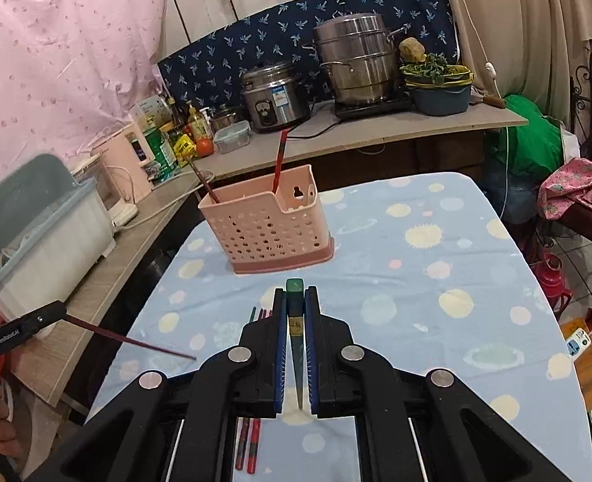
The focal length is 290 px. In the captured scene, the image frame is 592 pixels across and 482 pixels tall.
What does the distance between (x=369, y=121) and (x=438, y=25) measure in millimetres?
604

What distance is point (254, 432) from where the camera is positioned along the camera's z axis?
27.2cm

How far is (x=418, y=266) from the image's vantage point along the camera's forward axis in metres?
0.391

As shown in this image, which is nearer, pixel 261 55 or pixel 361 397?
pixel 361 397

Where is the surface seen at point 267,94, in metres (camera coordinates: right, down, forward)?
(-0.109, -0.543, 0.977)

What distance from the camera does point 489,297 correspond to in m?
0.306

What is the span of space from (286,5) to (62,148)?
107.1 cm

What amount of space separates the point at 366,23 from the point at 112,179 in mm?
953

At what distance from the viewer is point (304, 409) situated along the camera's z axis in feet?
0.914

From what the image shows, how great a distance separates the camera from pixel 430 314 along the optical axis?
32.4cm

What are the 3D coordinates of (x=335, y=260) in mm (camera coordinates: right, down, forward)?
(63, 31, 461)

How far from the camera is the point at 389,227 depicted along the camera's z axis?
19.01 inches

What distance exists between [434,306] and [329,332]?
29.9 centimetres

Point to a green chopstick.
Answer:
(295, 324)

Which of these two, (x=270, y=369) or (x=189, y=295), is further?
(x=189, y=295)

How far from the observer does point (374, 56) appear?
0.777 metres

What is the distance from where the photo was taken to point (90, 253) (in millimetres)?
546

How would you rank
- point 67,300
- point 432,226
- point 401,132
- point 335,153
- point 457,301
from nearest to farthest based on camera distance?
point 457,301, point 432,226, point 67,300, point 401,132, point 335,153
